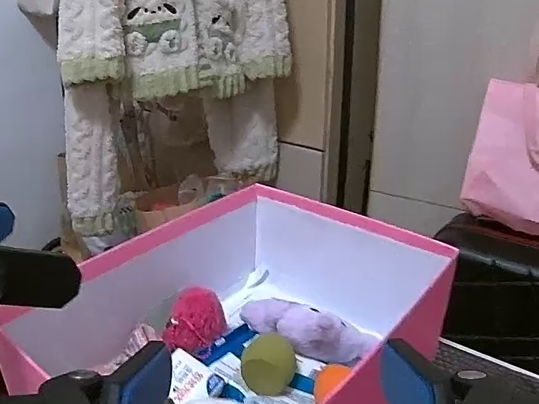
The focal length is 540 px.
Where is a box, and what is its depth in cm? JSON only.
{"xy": [379, 277], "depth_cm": 45.3}
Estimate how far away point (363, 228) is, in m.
0.450
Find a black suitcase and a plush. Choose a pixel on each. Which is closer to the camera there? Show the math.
Black suitcase: pixel (525, 299), depth ≈ 88.7 cm
Plush: pixel (319, 334), depth ≈ 39.2 cm
Depths: 39.2 < 88.7
Closer: plush
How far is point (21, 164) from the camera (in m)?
1.516
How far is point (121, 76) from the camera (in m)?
0.980
